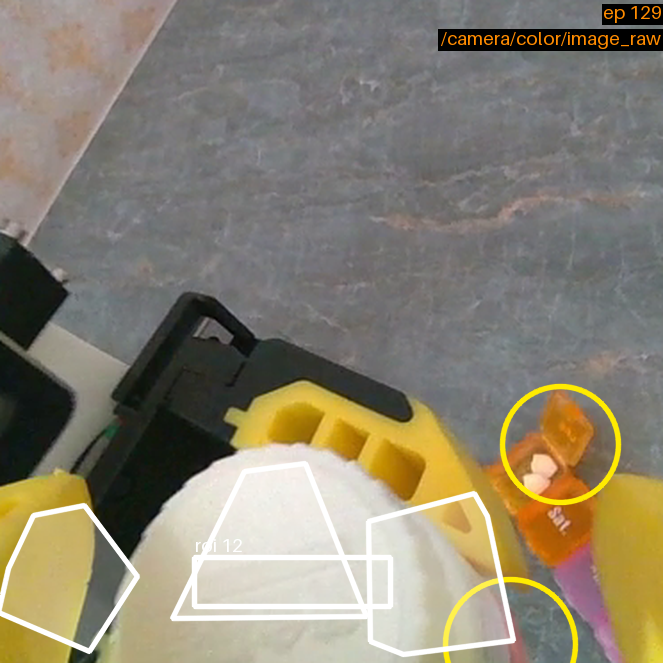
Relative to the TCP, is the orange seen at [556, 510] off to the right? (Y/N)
Y.
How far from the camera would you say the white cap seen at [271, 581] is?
79 mm.
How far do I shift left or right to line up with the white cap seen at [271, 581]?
Left by 8 mm.
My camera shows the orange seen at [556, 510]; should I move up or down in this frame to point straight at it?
Down.
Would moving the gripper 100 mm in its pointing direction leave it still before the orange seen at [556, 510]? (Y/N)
Y.
